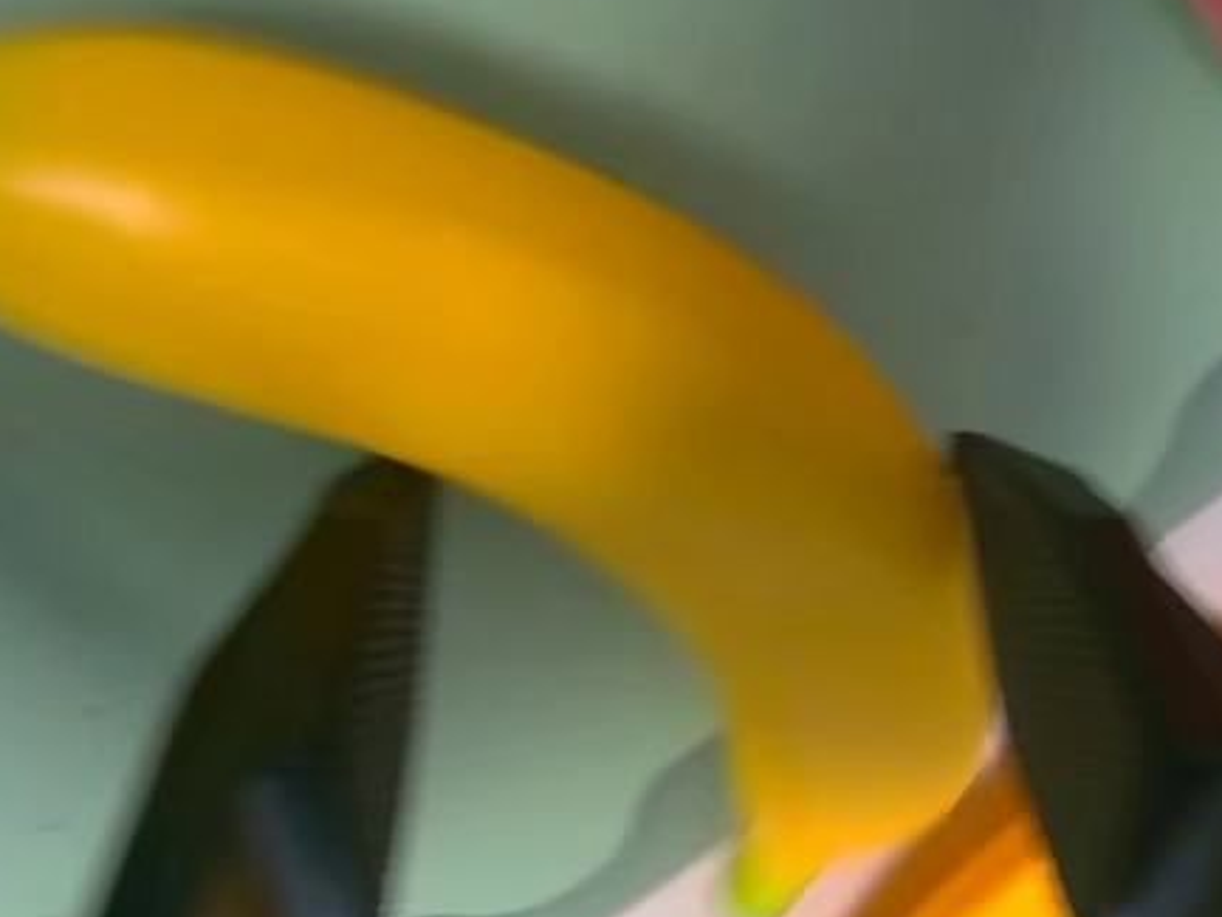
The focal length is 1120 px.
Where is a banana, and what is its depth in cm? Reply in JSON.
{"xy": [484, 348], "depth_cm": 10.0}
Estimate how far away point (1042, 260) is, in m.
0.145
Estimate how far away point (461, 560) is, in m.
0.137
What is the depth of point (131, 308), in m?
0.104
